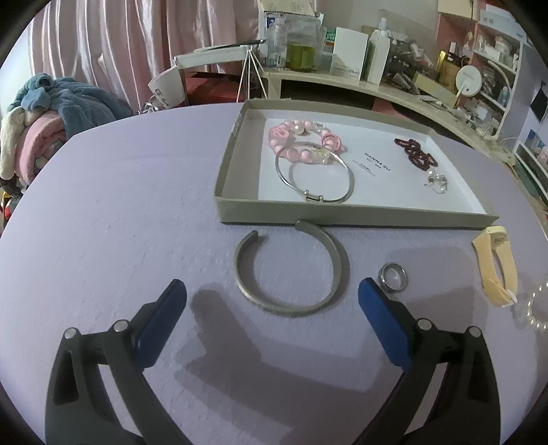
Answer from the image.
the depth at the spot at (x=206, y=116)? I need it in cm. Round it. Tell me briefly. About 27 cm.
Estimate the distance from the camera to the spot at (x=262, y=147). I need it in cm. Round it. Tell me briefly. 21 cm, roughly.
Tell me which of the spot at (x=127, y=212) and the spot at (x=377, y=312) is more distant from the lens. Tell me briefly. The spot at (x=127, y=212) is farther.
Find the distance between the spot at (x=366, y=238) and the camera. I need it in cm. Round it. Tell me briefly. Looks like 15 cm.
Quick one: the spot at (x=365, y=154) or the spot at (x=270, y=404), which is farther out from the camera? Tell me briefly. I think the spot at (x=365, y=154).
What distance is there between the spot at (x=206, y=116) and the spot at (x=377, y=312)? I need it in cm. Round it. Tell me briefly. It comes to 31 cm.
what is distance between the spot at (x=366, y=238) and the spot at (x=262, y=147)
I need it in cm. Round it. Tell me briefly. I'd say 14 cm.
